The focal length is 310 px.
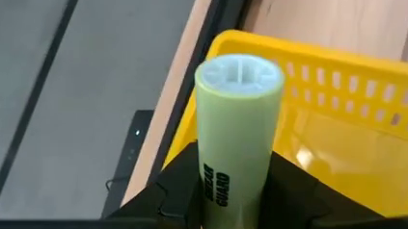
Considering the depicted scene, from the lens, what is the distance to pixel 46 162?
1.457 m

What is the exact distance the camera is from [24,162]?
4.989 feet

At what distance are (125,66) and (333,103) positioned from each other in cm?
132.9

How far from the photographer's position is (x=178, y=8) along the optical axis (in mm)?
1352

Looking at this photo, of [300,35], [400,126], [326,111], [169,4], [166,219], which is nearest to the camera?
[166,219]

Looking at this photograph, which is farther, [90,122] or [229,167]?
[90,122]

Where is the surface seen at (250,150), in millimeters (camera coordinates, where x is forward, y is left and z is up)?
(69, -10, -8)

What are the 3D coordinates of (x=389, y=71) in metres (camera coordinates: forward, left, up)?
(0.116, -0.069, 0.016)

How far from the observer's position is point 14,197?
148.7cm

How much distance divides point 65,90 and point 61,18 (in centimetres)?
45.6

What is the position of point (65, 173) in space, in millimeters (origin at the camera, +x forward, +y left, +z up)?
(1390, 621, -264)

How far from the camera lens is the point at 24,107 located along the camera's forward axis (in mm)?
1629

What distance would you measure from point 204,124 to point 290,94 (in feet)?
0.356

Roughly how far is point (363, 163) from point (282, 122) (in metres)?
0.046

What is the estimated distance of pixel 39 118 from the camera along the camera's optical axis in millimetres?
1557

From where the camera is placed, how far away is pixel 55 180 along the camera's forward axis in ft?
4.609

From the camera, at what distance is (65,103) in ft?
4.927

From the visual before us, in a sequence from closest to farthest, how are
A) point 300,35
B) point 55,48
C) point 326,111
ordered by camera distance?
1. point 326,111
2. point 300,35
3. point 55,48

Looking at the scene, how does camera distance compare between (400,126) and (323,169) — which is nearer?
(400,126)

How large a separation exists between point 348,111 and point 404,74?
0.141 feet

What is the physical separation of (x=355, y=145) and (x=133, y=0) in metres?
1.502

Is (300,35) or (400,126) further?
(300,35)

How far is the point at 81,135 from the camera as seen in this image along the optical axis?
55.37 inches
